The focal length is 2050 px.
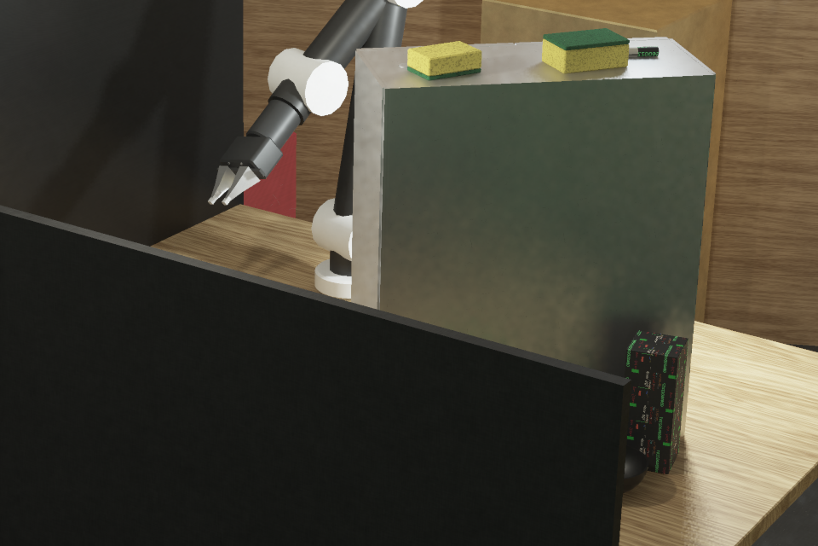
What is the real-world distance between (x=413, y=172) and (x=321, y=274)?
76.7 centimetres

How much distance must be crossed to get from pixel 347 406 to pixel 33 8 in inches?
45.23

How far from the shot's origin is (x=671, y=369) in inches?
116.50

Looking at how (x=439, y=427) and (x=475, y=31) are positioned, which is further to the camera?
(x=475, y=31)

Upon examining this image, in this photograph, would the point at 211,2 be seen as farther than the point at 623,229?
Yes

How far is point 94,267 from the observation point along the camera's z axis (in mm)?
2733

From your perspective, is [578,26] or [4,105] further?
[578,26]

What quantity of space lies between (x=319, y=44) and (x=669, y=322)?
0.82 meters

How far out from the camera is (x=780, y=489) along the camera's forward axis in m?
2.99

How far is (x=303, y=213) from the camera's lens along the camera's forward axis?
18.814 ft

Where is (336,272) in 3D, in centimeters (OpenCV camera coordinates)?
(-12.7, -0.1, 361.0)

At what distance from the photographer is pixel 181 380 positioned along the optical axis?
8.892ft

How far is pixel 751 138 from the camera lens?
5509mm

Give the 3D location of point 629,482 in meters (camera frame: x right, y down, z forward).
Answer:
(0.313, 0.297, 2.919)

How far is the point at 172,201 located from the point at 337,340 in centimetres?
135.3

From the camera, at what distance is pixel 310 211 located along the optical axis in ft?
18.80

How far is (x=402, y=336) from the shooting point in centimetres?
248.8
